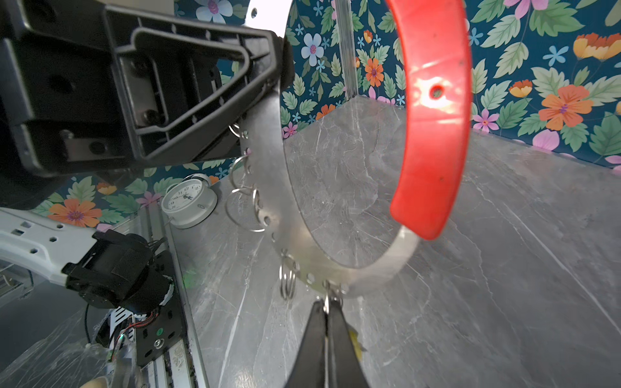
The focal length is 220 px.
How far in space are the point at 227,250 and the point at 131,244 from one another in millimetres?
156

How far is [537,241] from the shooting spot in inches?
13.24

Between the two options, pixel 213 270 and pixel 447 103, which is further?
pixel 213 270

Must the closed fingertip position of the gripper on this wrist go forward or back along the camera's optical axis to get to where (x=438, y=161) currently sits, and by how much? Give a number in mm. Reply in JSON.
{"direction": "back", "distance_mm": 31}

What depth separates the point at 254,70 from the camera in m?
0.09

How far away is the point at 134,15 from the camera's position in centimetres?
9.0

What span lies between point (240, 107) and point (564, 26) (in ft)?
1.90

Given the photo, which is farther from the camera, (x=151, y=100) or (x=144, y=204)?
(x=144, y=204)

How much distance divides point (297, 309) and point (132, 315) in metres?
0.29

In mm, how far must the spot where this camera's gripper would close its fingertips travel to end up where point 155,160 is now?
101

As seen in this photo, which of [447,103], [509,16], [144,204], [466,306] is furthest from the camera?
[144,204]

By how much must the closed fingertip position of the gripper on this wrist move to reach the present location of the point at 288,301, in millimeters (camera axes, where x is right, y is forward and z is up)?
(-59, 257, -124)

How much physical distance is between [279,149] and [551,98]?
0.60 metres

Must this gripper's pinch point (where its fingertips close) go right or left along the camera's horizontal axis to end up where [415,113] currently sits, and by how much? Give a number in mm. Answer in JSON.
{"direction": "right", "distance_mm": 28}

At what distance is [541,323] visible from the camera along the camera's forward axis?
27.0 cm

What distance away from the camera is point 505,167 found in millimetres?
448

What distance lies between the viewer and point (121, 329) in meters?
0.36

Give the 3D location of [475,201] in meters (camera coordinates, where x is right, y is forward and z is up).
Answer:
(0.280, 0.407, -0.025)

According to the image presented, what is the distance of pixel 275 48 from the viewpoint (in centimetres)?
8.4

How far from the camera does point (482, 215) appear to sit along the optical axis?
385mm

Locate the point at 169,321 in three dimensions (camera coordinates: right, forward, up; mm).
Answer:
(-258, 359, -209)

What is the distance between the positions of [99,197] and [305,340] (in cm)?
72.8

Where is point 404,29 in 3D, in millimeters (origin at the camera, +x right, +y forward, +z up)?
(23, 63, 43)

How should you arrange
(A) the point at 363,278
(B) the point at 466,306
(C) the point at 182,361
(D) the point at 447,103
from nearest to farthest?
(D) the point at 447,103, (A) the point at 363,278, (B) the point at 466,306, (C) the point at 182,361

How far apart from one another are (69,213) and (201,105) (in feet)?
2.32

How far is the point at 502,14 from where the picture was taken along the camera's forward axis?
0.43m

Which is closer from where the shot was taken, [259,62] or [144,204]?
[259,62]
